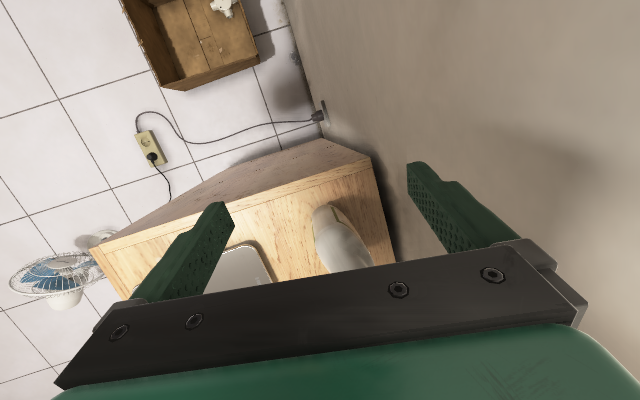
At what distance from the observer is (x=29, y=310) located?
126.8 centimetres

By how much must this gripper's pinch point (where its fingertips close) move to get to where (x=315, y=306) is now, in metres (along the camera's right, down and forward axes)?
(0.002, 0.027, -0.095)

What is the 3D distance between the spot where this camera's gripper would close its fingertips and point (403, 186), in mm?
210

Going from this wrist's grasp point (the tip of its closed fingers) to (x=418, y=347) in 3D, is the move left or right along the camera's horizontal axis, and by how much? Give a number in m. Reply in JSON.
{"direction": "right", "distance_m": 0.021}

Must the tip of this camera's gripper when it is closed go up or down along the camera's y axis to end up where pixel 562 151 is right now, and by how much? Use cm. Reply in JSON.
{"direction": "up", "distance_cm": 2.0}

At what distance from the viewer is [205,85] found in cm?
105.9

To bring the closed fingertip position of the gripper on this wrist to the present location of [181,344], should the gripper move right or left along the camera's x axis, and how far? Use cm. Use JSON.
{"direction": "left", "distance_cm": 2.9}

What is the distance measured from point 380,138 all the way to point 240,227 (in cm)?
26.3

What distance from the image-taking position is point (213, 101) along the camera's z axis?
1.079 meters

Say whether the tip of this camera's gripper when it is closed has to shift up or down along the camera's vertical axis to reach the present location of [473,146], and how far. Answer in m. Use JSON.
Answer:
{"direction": "up", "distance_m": 0.035}

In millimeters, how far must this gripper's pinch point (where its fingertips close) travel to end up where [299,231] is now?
279

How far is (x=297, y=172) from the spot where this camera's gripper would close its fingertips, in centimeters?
32.1

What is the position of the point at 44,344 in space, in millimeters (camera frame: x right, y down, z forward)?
(-1477, 775, 1330)

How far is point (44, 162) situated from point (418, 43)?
1559 mm

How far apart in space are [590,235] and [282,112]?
1.124 metres

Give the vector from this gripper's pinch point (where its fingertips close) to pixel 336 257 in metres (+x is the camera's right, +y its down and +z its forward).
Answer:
(0.022, 0.068, 0.132)

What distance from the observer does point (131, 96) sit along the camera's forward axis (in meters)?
1.044

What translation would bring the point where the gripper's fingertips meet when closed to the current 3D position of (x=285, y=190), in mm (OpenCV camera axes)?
(-53, -13, 249)

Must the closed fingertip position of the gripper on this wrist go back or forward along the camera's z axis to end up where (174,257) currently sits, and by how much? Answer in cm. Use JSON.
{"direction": "back", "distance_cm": 4.3}

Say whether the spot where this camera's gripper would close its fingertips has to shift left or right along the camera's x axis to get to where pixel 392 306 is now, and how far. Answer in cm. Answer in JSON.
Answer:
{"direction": "right", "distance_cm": 1.9}
